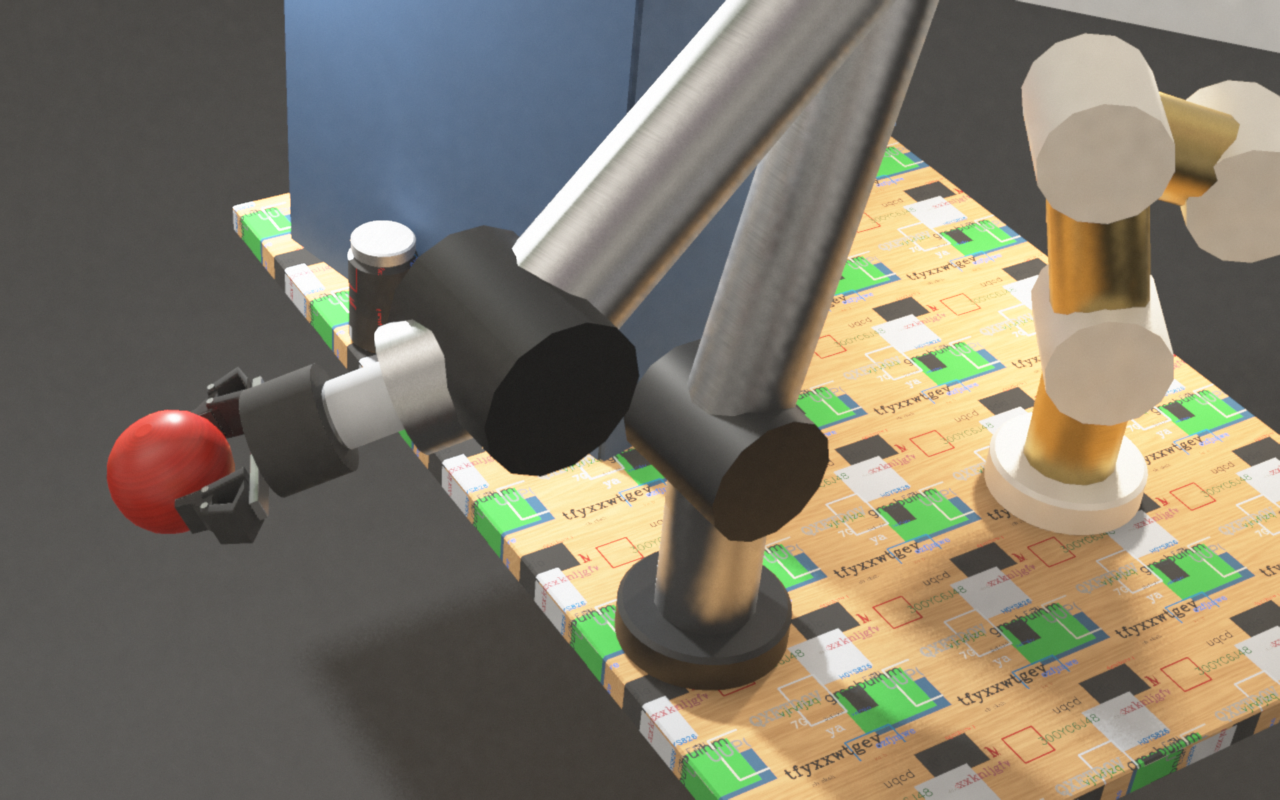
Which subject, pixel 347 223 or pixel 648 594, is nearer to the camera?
pixel 648 594

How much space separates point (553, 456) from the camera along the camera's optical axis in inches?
48.28

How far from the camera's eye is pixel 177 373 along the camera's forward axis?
2973 millimetres

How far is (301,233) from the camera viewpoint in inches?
80.46

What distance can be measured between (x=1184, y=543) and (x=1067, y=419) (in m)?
0.156

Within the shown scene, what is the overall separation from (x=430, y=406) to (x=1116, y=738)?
672mm

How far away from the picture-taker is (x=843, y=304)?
2.045m

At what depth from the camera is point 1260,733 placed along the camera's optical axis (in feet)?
8.416

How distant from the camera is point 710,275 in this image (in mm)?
1798

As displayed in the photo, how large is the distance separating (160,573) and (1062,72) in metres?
1.462

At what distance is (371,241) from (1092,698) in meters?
0.736

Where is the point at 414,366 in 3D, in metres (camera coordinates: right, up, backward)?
(-0.129, 0.019, -1.207)

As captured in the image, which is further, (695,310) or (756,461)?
(695,310)

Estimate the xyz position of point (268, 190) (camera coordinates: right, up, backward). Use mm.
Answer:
(-596, 336, -3376)

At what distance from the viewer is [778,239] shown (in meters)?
1.425

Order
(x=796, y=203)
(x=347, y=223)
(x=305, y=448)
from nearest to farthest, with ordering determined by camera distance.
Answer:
(x=305, y=448)
(x=796, y=203)
(x=347, y=223)

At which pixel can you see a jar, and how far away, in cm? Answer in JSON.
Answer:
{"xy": [376, 276], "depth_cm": 186.4}

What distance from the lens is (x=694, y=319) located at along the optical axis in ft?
5.951
